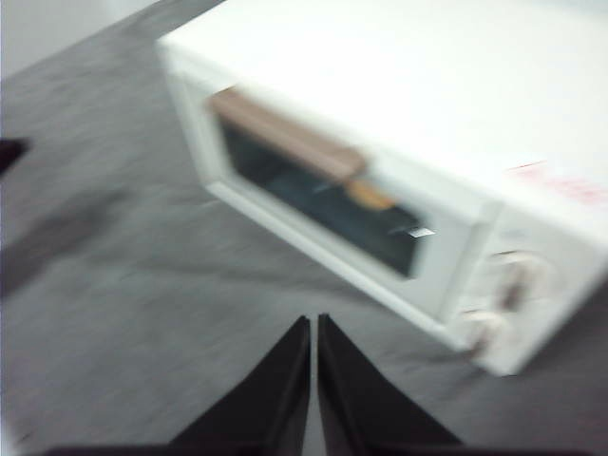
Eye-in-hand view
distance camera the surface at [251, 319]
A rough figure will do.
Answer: Approximately 0.42 metres.
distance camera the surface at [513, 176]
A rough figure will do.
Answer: Approximately 0.24 metres.
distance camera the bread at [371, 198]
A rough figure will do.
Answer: Approximately 0.32 metres.
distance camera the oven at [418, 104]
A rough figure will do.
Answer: Approximately 0.28 metres.
